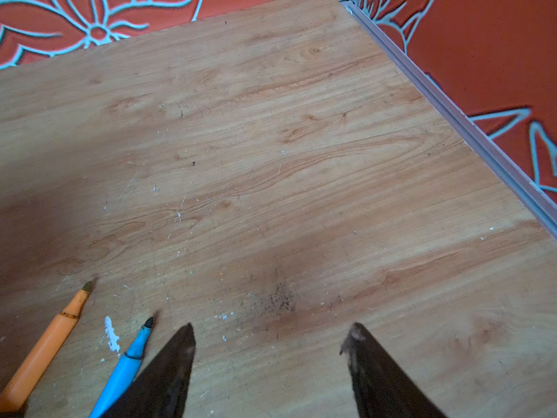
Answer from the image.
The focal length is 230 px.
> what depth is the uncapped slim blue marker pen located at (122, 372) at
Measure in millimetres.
Along the camera's viewing axis, the uncapped slim blue marker pen located at (122, 372) is 164 millimetres out.
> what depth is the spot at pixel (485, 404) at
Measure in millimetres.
Along the camera's viewing axis, the spot at pixel (485, 404) is 163 millimetres out.
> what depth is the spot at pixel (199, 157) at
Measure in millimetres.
Along the camera's viewing axis, the spot at pixel (199, 157) is 258 millimetres out.
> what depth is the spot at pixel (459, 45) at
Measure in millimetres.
Along the camera's viewing axis, the spot at pixel (459, 45) is 312 millimetres out.
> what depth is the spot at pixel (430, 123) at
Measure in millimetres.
Along the camera's viewing axis, the spot at pixel (430, 123) is 268 millimetres out.
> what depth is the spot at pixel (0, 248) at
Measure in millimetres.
Along the camera's viewing axis, the spot at pixel (0, 248) is 220 millimetres out.
